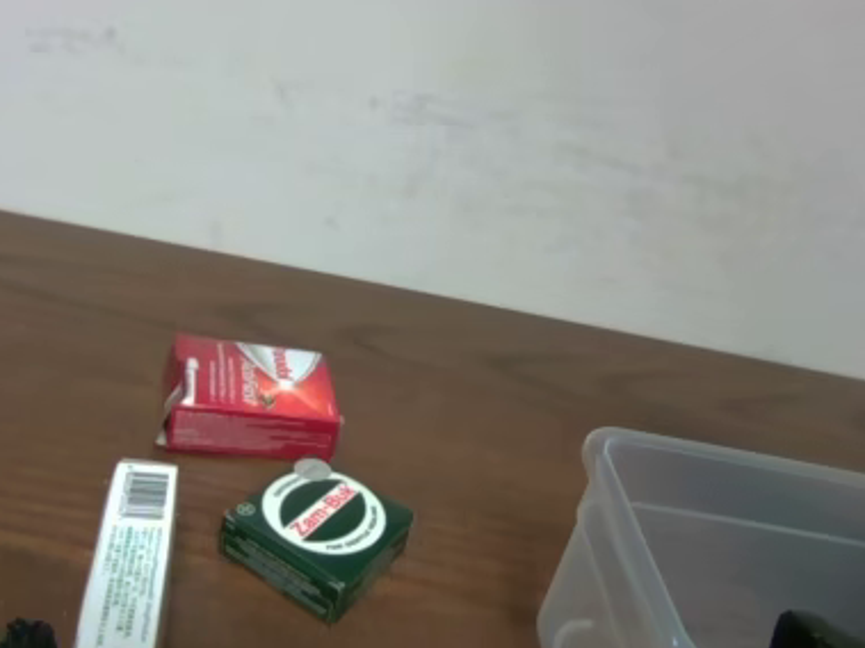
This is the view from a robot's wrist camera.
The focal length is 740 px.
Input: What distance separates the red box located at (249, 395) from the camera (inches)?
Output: ~15.2 in.
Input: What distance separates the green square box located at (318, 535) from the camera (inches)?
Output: ~12.6 in.
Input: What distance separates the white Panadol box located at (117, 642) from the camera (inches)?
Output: ~8.8 in.
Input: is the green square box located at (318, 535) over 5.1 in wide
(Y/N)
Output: N.
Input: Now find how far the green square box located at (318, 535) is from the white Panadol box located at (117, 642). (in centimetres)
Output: ~11.1 cm.
